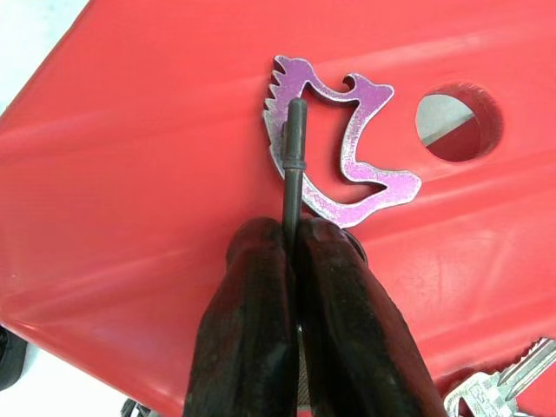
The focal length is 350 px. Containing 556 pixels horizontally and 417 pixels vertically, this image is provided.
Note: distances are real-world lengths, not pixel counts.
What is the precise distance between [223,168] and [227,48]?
39 millimetres

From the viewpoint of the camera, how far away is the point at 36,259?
0.100m

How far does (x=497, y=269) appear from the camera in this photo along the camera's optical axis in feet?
0.363

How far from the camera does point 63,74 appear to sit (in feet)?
0.352

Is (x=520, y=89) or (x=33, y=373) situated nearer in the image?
(x=520, y=89)

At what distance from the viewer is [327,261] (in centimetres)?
7.5

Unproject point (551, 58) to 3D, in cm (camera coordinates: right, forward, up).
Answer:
(9.8, 12.4, 5.2)

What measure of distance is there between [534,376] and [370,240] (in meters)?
0.068

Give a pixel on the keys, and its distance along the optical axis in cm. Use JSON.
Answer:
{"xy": [496, 387], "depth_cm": 10.8}

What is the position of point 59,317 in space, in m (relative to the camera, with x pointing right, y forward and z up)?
(-0.061, 0.097, -0.032)

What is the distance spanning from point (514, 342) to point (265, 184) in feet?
0.300

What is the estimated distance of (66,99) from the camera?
4.17 inches

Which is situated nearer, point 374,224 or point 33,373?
point 374,224

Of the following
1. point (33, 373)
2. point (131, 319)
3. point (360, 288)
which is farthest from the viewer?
point (33, 373)

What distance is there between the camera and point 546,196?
0.114 m

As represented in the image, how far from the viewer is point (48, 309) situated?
9.7 cm

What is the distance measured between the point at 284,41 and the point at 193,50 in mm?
30

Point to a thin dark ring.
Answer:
[294, 165]

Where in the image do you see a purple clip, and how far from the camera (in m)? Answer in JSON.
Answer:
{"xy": [347, 156], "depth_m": 0.107}

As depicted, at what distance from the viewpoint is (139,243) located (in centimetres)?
10.4
